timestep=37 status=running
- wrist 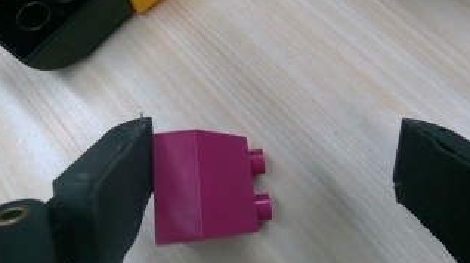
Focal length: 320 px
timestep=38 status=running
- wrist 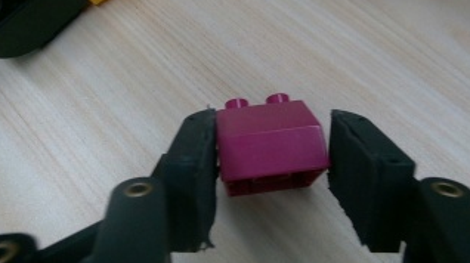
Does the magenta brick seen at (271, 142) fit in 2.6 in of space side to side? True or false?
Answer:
True.
